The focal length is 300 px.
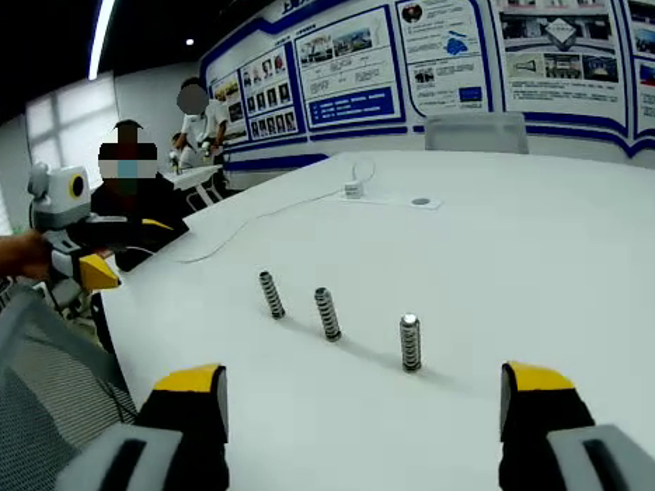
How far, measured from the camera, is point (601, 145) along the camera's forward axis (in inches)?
49.80

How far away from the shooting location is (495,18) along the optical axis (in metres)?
1.34

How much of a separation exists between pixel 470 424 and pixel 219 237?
1.979ft

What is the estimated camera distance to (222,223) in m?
0.73

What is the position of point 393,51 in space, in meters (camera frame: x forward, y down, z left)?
(1.996, -1.593, -0.497)

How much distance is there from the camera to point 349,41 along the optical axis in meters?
2.19

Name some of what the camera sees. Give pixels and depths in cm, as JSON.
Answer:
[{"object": "spring", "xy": [326, 314], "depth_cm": 27.7}]

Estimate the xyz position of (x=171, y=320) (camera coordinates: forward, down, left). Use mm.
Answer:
(372, 108, 225)

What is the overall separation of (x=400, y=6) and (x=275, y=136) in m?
2.16

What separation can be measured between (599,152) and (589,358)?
2.10 m

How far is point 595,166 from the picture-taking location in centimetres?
60.3

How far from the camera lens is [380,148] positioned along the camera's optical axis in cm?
255.8

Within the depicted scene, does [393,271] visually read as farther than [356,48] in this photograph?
No

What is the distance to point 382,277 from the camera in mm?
372

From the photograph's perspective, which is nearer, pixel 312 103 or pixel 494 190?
pixel 494 190

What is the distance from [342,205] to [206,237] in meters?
0.33

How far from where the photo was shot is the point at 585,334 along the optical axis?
0.19 metres

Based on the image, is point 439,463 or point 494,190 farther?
point 494,190
